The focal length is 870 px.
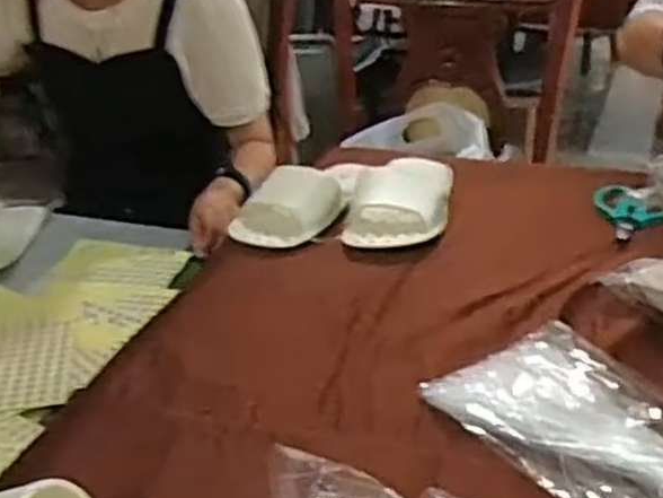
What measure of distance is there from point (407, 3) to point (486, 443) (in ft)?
3.557

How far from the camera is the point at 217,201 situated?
118.9 centimetres

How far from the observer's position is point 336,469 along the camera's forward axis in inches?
21.63

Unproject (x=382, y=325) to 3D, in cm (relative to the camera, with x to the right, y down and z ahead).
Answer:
(4.6, 7.0, 77.5)

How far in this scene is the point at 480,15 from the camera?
149.4cm

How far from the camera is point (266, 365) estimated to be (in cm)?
72.2

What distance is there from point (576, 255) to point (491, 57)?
2.355 ft

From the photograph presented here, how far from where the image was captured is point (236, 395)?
68.4 centimetres

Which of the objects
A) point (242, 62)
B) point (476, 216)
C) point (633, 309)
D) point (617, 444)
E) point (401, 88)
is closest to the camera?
point (617, 444)

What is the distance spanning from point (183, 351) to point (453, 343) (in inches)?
9.35

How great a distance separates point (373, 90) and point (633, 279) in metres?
0.893

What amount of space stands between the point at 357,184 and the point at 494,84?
0.626 meters

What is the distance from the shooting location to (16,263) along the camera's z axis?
3.737 feet

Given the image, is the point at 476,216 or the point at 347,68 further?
the point at 347,68

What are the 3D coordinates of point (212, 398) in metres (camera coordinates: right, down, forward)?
(-0.094, 0.119, 0.680)

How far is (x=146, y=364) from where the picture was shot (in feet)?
2.438

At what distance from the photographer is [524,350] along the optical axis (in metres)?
0.696

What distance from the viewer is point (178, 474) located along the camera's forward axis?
60.2cm

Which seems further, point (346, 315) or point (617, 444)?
point (346, 315)

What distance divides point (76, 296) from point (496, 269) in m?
0.495

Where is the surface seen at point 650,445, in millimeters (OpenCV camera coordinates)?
(219, 135, 583)

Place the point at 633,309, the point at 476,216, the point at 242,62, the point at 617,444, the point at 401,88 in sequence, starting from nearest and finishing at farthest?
the point at 617,444 < the point at 633,309 < the point at 476,216 < the point at 242,62 < the point at 401,88

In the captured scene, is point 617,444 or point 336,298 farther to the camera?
point 336,298
